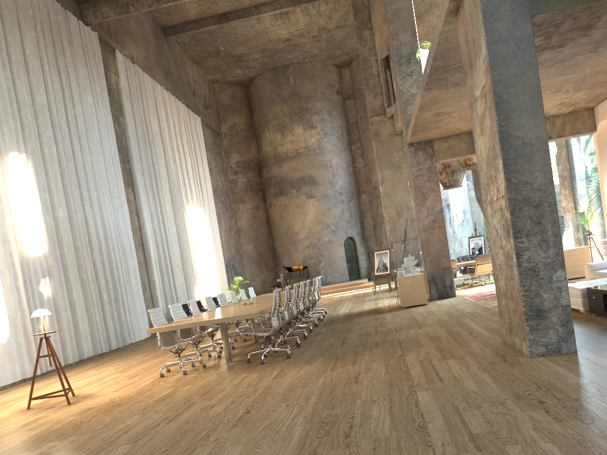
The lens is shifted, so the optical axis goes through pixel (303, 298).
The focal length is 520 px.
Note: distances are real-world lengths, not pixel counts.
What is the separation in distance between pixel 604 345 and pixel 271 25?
20791 mm

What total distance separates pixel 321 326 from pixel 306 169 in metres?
16.8

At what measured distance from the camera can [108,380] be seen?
8332mm

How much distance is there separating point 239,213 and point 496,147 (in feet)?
75.1

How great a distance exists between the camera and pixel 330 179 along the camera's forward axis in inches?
1044

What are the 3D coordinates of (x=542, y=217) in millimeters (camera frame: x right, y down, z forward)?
(2323, -781, 5072)

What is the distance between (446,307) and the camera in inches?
424

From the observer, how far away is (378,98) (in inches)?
765

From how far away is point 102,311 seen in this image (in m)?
12.6

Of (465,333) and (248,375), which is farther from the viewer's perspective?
(465,333)

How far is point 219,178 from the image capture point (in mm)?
25214

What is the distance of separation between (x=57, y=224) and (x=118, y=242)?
2573mm

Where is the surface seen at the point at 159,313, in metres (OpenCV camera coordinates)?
(-2.21, 0.24, 7.97)

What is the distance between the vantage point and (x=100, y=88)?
46.8 ft

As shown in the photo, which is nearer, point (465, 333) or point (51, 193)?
point (465, 333)

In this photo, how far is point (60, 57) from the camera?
12456 millimetres

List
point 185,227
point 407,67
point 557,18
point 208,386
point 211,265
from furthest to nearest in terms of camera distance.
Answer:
point 211,265
point 185,227
point 407,67
point 208,386
point 557,18

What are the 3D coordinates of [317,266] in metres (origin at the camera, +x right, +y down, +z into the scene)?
(0.71, -1.61, 26.60)

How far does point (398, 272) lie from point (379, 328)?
51.1 ft

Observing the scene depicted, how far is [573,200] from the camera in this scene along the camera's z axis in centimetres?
1609

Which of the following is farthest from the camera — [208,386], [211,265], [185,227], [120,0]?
[211,265]

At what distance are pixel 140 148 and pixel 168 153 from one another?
234 cm

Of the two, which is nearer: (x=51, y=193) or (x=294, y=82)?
(x=51, y=193)
